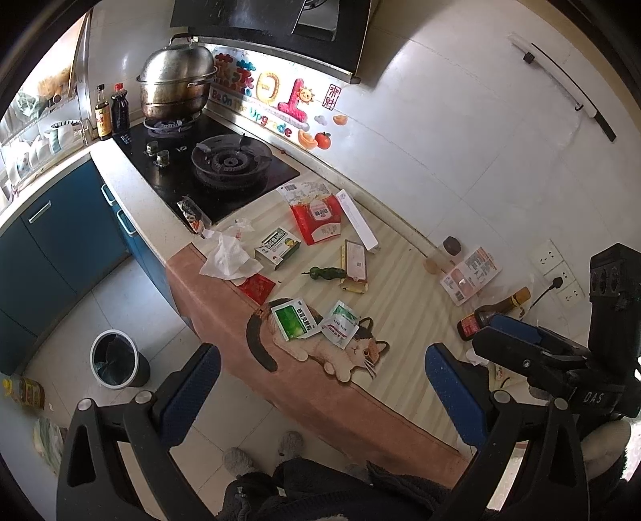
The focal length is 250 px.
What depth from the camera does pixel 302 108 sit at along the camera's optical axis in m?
0.659

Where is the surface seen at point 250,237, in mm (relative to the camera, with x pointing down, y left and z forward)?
(-72, 155, 528)

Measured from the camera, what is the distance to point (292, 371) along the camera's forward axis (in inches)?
15.32

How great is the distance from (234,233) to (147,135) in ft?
2.126

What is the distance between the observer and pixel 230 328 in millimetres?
393

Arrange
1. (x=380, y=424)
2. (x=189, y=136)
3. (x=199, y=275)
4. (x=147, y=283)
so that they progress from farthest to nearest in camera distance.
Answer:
(x=147, y=283), (x=189, y=136), (x=199, y=275), (x=380, y=424)

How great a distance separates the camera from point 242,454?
0.795m

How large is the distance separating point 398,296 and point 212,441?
1.000m

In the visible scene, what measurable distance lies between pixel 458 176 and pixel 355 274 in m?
0.390

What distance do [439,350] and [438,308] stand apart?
592mm

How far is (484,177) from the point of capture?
50.2cm

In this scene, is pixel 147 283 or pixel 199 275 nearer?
pixel 199 275

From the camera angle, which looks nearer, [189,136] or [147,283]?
[189,136]

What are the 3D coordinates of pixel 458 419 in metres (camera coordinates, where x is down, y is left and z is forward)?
(0.057, -0.053, 0.070)

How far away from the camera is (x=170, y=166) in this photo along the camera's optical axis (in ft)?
1.927

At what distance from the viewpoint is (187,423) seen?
6.9 centimetres

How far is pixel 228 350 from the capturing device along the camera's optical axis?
444 millimetres

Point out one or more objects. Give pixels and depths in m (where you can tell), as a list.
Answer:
- cat-print mat (353, 352): 0.459 m
- green sachet (295, 319): 0.448 m
- bin (114, 359)
